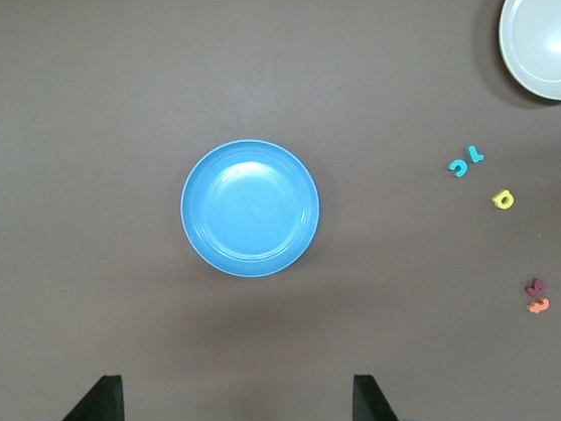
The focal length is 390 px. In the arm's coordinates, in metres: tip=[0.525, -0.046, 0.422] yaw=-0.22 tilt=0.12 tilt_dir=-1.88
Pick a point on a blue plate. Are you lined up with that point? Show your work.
Blue plate: pixel (251, 206)
Spot straight below the gripper: (259, 219)
Gap right in the picture ≈ -0.012 m
Gap up in the picture ≈ 0.019 m
Picture right, in the arm's axes = (cos(yaw), sin(yaw)) = (cos(-0.22), sin(-0.22)) = (0.976, -0.218)
Picture up, in the arm's axes = (-sin(yaw), cos(yaw)) = (0.218, 0.976)
Move = gap right × picture right + gap up × picture up = -0.012 × (0.976, -0.218) + 0.019 × (0.218, 0.976) = (-0.008, 0.021) m
Goal = tip + move = (0.525, -0.046) + (-0.008, 0.021) = (0.517, -0.025) m
Distance to move = √((-0.008)² + 0.021²) = 0.022 m
Lined up (within 0.02 m)? 0.022 ≥ 0.02, so no
